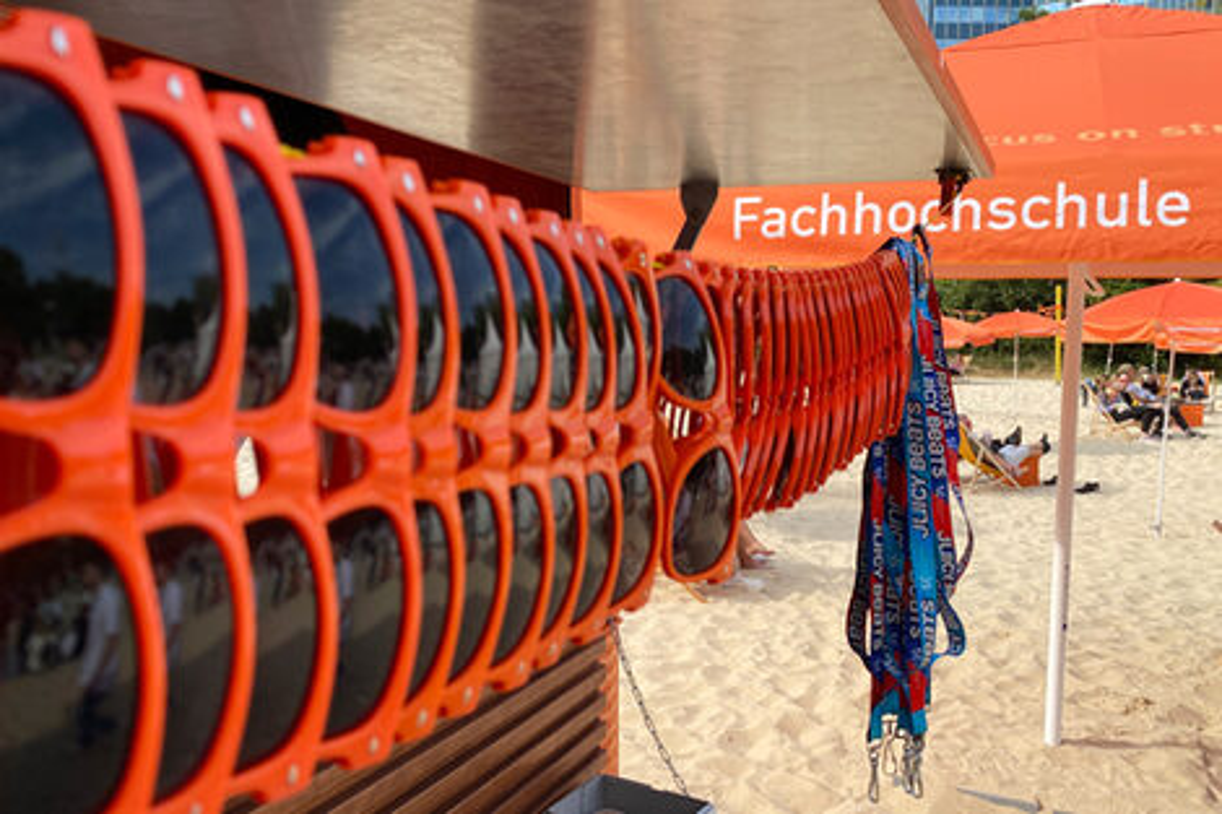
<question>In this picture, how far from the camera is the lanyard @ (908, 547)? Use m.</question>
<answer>1.38 m</answer>
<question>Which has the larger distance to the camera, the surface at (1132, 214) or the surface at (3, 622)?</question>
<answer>the surface at (1132, 214)</answer>
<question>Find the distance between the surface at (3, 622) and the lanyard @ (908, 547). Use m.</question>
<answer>0.87 m</answer>
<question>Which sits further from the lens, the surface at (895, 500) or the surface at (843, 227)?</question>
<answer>the surface at (843, 227)</answer>
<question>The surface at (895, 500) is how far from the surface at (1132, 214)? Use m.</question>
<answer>0.48 m</answer>
